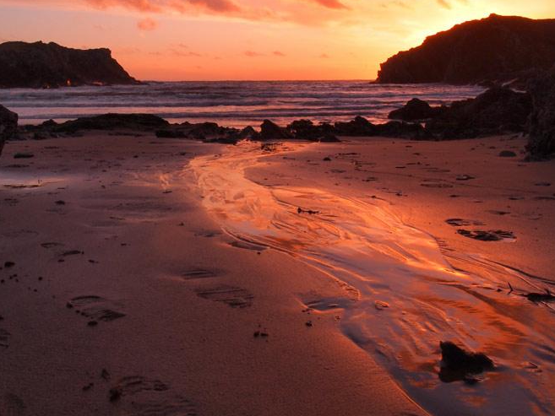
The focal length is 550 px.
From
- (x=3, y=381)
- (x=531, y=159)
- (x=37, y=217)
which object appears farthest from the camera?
(x=531, y=159)

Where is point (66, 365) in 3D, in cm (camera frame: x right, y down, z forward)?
(-89, 67, 226)

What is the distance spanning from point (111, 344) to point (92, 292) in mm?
711

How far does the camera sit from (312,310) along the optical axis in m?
3.10

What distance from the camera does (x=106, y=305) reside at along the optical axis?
2958 mm

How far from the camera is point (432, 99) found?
42345 mm

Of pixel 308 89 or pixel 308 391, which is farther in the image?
pixel 308 89

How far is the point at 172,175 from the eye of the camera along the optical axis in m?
7.99

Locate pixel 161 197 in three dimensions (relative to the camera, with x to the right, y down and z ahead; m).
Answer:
(-1.32, -0.12, 6.18)

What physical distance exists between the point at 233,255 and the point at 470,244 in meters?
1.93

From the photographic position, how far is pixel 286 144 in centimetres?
1331

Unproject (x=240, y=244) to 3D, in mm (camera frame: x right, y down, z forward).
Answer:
(-301, 293, 4412)

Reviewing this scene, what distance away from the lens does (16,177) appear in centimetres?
761

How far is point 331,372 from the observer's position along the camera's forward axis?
237 cm

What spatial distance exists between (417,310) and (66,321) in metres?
1.91

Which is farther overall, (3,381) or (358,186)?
(358,186)

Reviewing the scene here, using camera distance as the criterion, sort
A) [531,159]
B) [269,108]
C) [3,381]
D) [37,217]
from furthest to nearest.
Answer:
[269,108]
[531,159]
[37,217]
[3,381]

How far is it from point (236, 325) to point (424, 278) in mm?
1528

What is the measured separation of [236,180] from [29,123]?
1564 cm

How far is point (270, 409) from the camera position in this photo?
205cm

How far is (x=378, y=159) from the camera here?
400 inches

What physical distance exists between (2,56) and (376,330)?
83.6 meters

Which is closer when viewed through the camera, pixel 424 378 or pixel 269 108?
pixel 424 378
